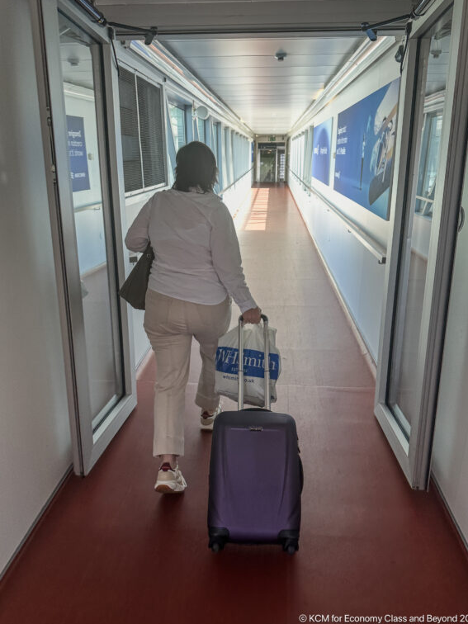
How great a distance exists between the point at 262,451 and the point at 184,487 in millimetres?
748

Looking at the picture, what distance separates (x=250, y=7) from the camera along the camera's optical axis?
239 centimetres

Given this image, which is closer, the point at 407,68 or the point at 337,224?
the point at 407,68

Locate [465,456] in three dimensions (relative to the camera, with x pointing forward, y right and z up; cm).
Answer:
(218, 102, -64)

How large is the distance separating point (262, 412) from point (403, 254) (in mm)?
1483

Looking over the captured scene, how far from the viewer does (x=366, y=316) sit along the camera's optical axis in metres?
4.49

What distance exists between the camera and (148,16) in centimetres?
247

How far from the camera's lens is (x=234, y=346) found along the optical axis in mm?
2297

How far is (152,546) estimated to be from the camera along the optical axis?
2.16m

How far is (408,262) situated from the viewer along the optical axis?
2.95 m

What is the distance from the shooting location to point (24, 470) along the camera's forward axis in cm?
212

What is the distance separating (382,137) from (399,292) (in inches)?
65.8

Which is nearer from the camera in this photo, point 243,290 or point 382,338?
point 243,290

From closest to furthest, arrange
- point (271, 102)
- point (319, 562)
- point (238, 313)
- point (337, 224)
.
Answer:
point (319, 562)
point (238, 313)
point (337, 224)
point (271, 102)

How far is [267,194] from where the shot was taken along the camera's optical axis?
21.9 meters

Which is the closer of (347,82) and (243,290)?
(243,290)

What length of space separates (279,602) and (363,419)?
1589 millimetres

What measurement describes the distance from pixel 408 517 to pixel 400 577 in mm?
385

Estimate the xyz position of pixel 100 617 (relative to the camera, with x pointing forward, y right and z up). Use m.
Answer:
(1.82, -0.49, -1.13)

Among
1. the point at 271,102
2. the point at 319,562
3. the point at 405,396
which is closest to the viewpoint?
the point at 319,562

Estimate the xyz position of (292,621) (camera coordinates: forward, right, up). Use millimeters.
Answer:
(1803, 215, -1135)

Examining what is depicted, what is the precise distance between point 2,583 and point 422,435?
1.94 metres

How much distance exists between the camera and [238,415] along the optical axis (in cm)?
200
